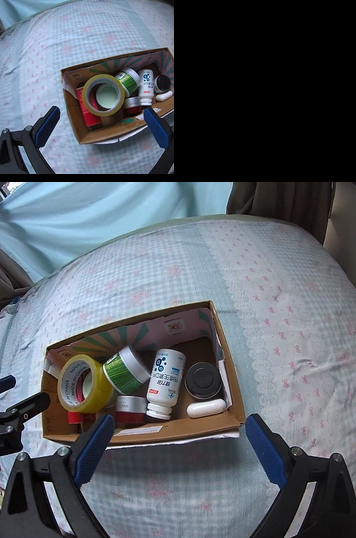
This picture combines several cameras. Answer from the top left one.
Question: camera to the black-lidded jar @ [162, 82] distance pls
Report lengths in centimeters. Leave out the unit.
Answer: 23.3

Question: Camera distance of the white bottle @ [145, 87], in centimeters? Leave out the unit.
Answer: 24.1

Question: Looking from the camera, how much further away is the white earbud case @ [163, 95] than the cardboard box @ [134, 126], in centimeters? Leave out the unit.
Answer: 5.0

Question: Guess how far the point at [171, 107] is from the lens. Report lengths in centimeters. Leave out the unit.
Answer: 17.2

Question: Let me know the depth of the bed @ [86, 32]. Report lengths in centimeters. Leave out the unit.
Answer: 35.8

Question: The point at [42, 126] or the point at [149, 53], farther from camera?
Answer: point at [149, 53]

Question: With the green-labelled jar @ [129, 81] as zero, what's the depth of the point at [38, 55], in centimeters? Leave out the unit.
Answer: 13.3

